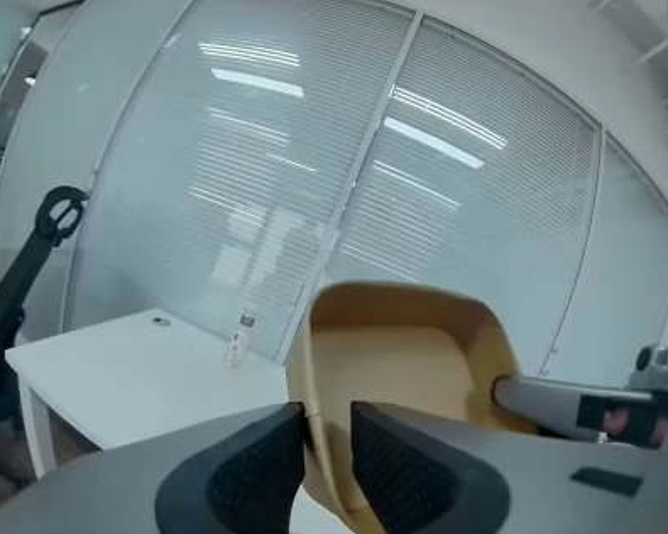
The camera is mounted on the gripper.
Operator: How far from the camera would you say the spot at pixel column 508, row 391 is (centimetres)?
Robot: 15.2
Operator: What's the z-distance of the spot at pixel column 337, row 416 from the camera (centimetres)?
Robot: 13.0
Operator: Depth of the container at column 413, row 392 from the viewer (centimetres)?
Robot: 15.7
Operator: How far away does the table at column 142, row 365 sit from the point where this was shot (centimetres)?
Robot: 53.4
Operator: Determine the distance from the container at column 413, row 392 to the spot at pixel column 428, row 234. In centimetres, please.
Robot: 82.5
